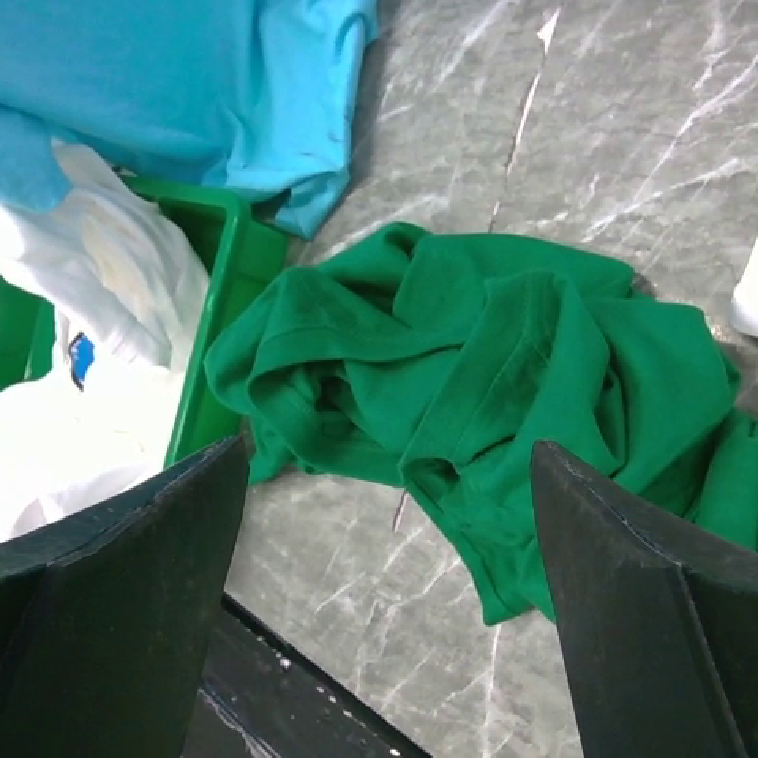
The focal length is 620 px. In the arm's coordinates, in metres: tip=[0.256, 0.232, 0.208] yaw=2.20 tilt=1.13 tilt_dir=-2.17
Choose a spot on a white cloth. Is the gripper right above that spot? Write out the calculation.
White cloth: pixel (122, 277)
Spot straight below the gripper: (629, 460)
Error right in the image ≈ -0.329 m
Error up in the image ≈ 0.132 m
Image right, in the arm's axes = (cos(yaw), sin(yaw)) = (cos(2.20), sin(2.20)) = (-0.589, 0.808)
Image up, in the arm's axes = (-sin(yaw), cos(yaw)) = (-0.808, -0.589)
Move = error right · image right + error up · image up = -0.329 · (-0.589, 0.808) + 0.132 · (-0.808, -0.589) = (0.087, -0.344) m
Target = tip + move = (0.256, 0.232) + (0.087, -0.344) = (0.343, -0.112) m
Length of the move = √(0.087² + (-0.344)²) = 0.355 m
Lined up (within 0.02 m)? 0.355 ≥ 0.02, so no
